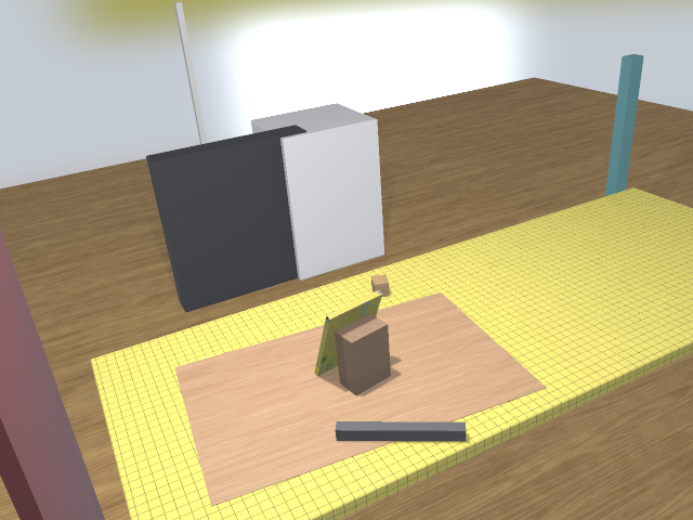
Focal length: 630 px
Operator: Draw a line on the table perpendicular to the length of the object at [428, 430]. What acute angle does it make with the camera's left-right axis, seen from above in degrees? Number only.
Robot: 83
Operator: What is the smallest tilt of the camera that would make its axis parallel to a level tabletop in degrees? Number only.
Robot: 27
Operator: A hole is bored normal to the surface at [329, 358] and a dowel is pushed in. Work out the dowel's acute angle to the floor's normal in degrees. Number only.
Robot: 69
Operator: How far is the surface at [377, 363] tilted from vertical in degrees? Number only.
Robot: 0
